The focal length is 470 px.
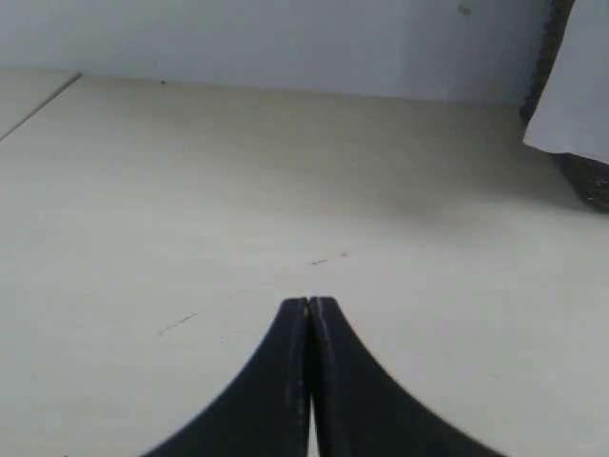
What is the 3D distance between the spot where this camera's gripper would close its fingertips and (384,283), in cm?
25.6

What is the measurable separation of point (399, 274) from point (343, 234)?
63 millimetres

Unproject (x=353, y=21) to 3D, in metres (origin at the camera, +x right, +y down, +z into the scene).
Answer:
(0.065, -0.238, 0.603)

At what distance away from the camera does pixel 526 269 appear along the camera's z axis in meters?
0.389

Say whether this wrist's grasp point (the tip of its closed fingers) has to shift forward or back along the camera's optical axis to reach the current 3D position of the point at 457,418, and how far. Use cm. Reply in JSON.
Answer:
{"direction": "forward", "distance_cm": 16.1}

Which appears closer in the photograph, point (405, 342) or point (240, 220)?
point (405, 342)

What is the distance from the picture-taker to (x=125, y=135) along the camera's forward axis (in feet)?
1.755

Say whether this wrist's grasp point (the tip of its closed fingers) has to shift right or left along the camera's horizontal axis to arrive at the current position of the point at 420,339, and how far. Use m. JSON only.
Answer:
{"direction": "right", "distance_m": 0.079}

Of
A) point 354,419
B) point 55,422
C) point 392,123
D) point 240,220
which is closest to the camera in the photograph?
point 354,419

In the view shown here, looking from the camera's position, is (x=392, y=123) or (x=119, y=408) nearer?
(x=119, y=408)

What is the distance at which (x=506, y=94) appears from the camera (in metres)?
0.644

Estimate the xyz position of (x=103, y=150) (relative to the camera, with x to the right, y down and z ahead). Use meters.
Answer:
(-0.213, -0.060, 0.504)

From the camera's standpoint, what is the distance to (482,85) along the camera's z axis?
0.639 m

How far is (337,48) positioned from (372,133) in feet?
0.452

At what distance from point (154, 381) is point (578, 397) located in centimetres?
26.3

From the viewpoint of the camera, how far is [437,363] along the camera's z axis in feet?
1.018

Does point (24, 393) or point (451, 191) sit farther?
point (451, 191)

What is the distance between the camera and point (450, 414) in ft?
0.926

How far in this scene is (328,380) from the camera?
7.9 centimetres

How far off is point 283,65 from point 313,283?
38.0 cm

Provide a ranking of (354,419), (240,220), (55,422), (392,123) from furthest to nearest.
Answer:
(392,123) > (240,220) > (55,422) > (354,419)

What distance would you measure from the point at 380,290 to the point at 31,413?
23.8 cm

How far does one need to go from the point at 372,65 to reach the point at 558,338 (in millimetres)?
422

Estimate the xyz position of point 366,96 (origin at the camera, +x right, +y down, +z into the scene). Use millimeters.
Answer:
(90, -156, 660)

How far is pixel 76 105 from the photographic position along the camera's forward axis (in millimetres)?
588

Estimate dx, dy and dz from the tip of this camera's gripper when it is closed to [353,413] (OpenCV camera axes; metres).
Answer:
(0.006, -0.002, -0.051)

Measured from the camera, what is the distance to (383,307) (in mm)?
347
